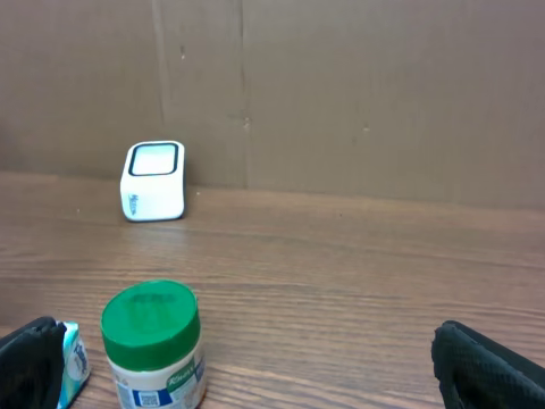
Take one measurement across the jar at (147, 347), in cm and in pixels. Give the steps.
Actual size ≈ 5.9 cm
Edges: (107, 352), (200, 341)
Size in the image = √((200 - 107)² + (352 - 341)²) = 94 px
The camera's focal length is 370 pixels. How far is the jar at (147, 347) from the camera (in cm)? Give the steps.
Distance = focal length · actual size / size in the image = 370 · 5.9 / 94 = 23.2 cm
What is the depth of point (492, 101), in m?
0.512
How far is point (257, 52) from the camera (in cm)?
56.0
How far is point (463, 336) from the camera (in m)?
0.083
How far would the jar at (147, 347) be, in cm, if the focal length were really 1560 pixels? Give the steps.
Distance = focal length · actual size / size in the image = 1560 · 5.9 / 94 = 97.9 cm
